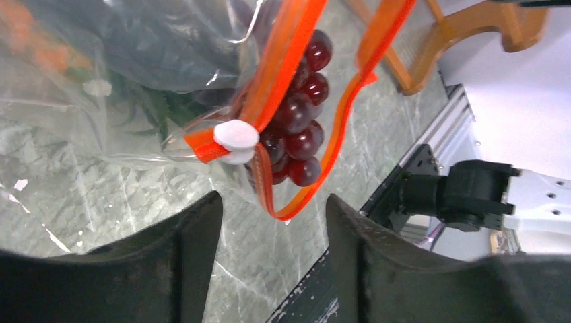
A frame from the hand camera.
* **point (308,282) distance to camera:** 36.1 centimeters
* **more distant of point (428,155) / point (128,278):** point (428,155)
* **greater camera distance (point (510,243), point (310,219)):** point (510,243)
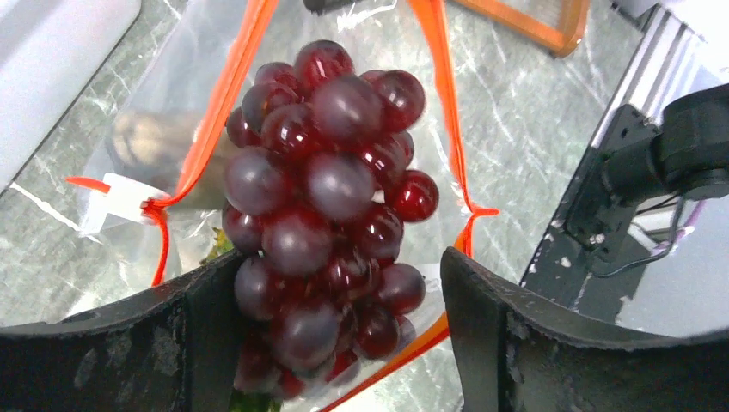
* **point (441,166) distance to camera:** 38.2 centimeters
* **more distant of point (204,349) / point (680,287):** point (680,287)
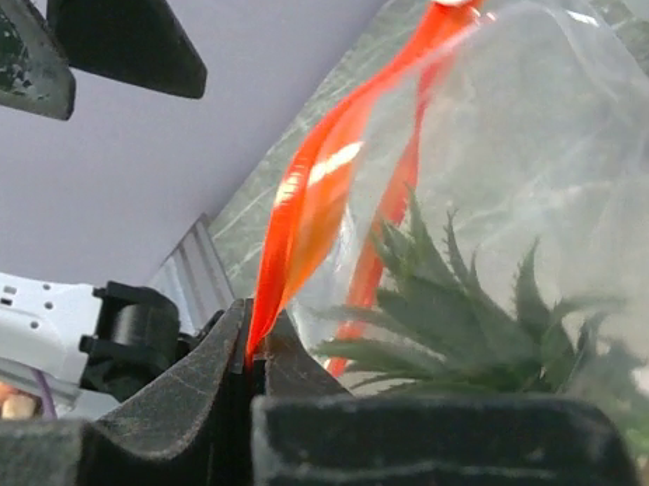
* **point (79,119) distance to camera:** 66.2 centimeters
* **more distant of point (9,84) / point (35,150):** point (35,150)
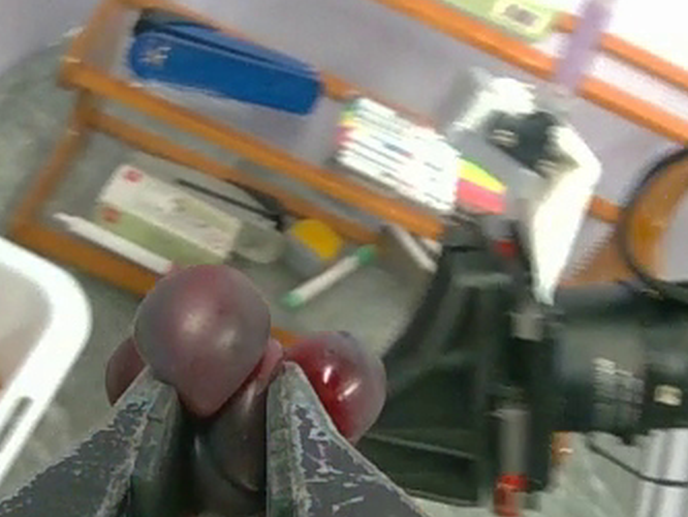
* **point (44,154) distance to camera:** 77.6 centimeters
* **more distant of point (422,245) / point (178,346):** point (422,245)
